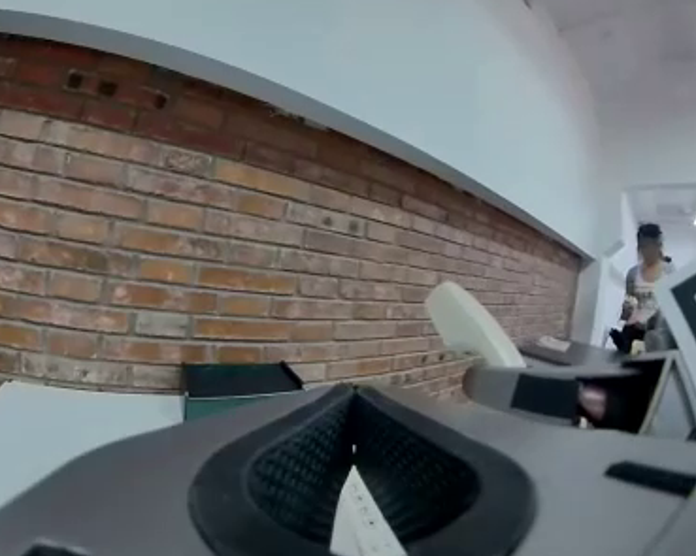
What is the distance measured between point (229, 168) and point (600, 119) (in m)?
3.55

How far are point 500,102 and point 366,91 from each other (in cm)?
72.2

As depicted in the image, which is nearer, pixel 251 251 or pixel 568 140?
pixel 251 251

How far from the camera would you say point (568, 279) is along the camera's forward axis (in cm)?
202.6

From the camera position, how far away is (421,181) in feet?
3.01

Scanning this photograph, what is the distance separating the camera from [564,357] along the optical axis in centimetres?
133.9

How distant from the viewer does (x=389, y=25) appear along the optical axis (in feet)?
1.97

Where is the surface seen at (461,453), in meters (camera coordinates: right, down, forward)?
(0.028, 0.045, 0.065)

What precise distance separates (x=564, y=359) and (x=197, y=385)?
1673 mm

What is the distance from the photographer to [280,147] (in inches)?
25.23

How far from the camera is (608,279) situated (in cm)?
226.8

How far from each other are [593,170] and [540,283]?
1.36 m

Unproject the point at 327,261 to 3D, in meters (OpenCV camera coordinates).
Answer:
(-0.056, -0.045, 0.759)

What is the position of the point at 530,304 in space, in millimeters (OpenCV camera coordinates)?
(1107, 181, 1565)

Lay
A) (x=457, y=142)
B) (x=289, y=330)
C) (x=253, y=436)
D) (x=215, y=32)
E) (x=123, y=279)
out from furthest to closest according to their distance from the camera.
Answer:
(x=457, y=142) → (x=289, y=330) → (x=123, y=279) → (x=215, y=32) → (x=253, y=436)

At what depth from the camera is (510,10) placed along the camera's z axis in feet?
3.28

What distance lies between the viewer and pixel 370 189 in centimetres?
80.6

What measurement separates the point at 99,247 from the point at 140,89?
1.127 feet

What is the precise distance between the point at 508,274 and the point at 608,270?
1968 millimetres

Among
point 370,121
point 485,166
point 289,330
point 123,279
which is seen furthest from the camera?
point 485,166

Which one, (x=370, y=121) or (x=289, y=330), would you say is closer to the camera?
(x=370, y=121)

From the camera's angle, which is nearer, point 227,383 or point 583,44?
point 227,383

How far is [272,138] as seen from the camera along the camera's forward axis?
0.63m
